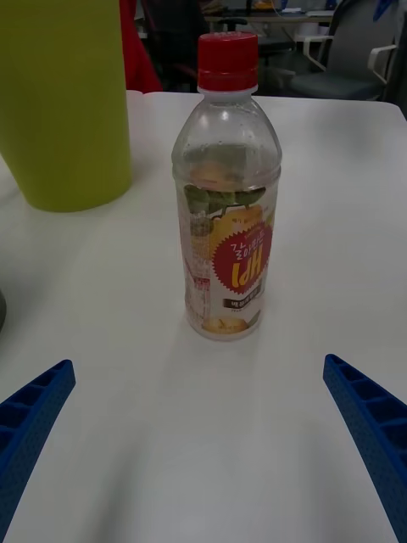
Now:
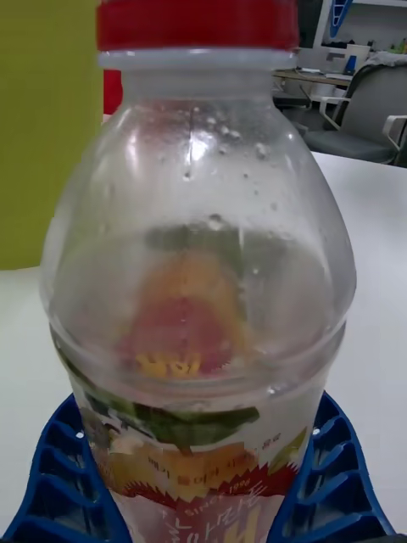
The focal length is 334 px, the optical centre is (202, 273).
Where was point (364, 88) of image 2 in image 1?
[346, 23]
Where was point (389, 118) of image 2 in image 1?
[373, 51]
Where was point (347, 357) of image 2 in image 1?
[309, 233]
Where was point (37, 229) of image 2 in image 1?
[94, 179]
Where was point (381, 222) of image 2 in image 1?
[343, 148]
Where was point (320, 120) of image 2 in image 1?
[306, 62]
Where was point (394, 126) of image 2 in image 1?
[379, 59]
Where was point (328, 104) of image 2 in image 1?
[312, 44]
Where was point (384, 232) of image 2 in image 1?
[345, 155]
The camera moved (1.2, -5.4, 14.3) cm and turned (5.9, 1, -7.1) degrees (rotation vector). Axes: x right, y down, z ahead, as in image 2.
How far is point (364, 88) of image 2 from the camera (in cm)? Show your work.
Same point in image 1: (346, 23)
Lens distortion: small
Corrected for the turn = (346, 23) rotated by (-5.9, -1, 7.1) degrees = (356, 92)
Parallax in x = 356 - 364 = -8 px, too small to triangulate
Depth by eye ~ 211.7 cm
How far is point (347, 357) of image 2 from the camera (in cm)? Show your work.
Same point in image 1: (309, 233)
Lens distortion: small
Corrected for the turn = (309, 233) rotated by (-5.9, -1, 7.1) degrees = (304, 281)
Parallax in y = 281 - 357 = -76 px
Pixels from centre = 281 - 273 = 8 px
Depth = (focal length * move down - pixels from centre * move ahead) / parallax = (334 * (-5.4) - 8 * 14.3) / (-76) = (-1803.6 - 114.4) / (-76) = -1918 / (-76) = 25.2 cm
